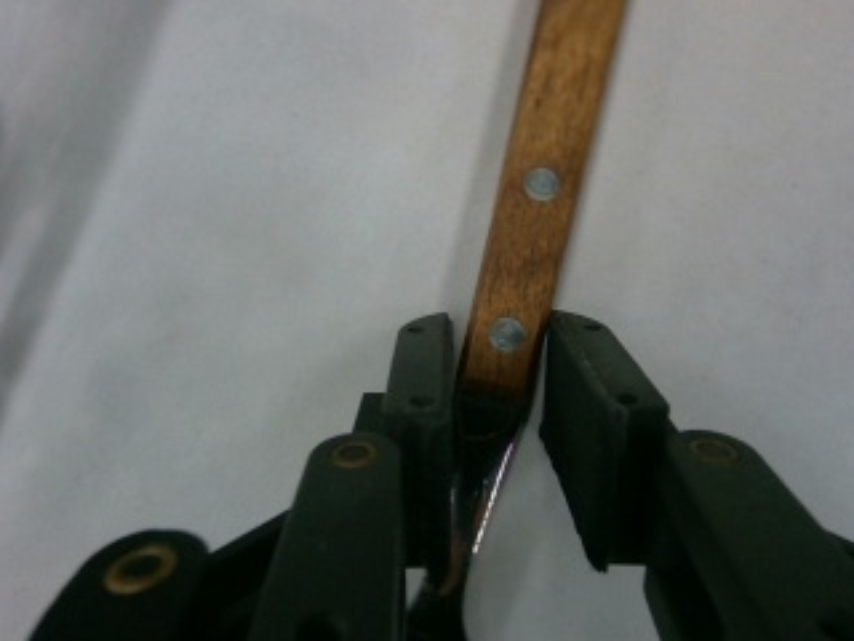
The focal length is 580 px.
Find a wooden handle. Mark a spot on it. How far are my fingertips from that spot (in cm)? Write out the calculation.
Where the fingertips would meet: at (500, 359), depth ≈ 11.4 cm
Wooden handle: at (511, 340), depth ≈ 9.0 cm
Ahead = object depth - fingertip depth = 9.0 - 11.4 = -2.4 cm
Right of the fingertips ≈ 0.0 cm
Down from the fingertips ≈ -0.4 cm
Distance = √(ahead² + right² + down²) = √((-2.4)² + 0.0² + (-0.4)²) = 2.4 cm
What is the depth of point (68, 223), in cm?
11.3
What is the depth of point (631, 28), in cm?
11.3
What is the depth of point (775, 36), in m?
0.11
